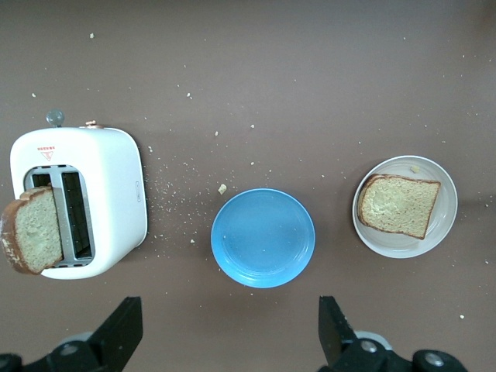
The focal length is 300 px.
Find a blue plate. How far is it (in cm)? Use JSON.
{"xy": [262, 229], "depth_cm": 58.4}
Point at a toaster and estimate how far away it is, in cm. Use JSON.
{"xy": [90, 163], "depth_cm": 41.1}
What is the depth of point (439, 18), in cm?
52.6
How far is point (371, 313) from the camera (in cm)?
61.6
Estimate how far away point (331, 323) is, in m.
0.123
